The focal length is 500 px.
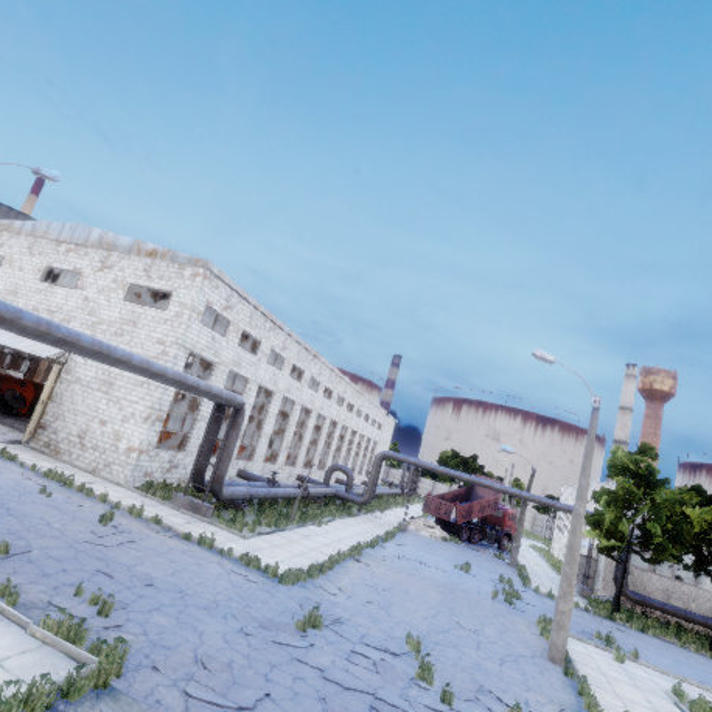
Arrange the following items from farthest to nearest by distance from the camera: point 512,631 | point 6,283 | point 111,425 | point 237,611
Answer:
point 6,283
point 111,425
point 512,631
point 237,611

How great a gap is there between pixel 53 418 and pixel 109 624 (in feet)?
59.7

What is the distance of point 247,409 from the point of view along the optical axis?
3245cm

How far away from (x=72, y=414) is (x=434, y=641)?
1930cm

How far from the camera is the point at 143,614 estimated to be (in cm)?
1066

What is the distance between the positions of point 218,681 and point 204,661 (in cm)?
55

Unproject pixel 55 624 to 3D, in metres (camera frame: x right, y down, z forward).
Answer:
(-5.24, 4.61, 8.51)

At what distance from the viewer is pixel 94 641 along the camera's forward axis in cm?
895

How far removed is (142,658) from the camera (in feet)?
29.5

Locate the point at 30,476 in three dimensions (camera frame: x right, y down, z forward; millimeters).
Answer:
(-12581, 4606, 18334)

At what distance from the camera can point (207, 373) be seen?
27.3 meters

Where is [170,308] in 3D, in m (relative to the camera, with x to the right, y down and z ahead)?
(-9.52, -2.45, 24.29)

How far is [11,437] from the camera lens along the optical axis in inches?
926

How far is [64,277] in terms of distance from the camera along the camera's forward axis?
36.6m

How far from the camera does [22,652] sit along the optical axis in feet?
25.8

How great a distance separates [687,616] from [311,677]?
32867 mm

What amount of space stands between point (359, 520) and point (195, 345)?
64.3 feet

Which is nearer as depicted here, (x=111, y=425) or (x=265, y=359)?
(x=111, y=425)

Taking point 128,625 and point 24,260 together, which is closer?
point 128,625

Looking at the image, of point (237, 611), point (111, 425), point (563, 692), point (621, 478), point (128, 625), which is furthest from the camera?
point (621, 478)

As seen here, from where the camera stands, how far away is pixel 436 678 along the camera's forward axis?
1298 cm

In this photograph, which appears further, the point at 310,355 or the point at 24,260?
the point at 310,355

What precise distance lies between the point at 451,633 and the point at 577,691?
11.7ft
